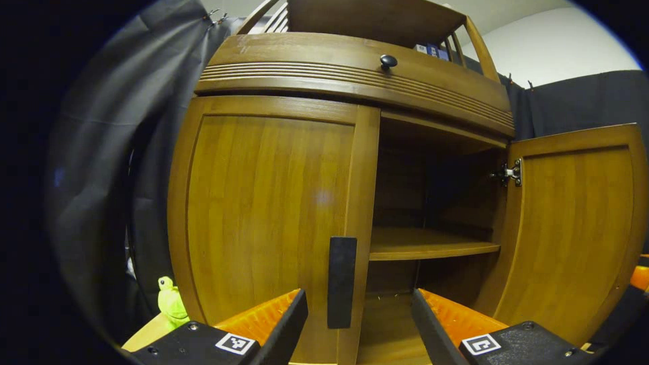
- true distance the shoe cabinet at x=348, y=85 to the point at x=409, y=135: 15.9 centimeters
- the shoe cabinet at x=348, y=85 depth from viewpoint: 25.5 centimeters
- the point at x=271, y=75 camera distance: 25.1 centimeters
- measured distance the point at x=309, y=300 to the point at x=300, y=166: 18.9 centimeters
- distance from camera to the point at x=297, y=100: 25.2 centimeters
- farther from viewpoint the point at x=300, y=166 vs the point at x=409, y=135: the point at x=409, y=135
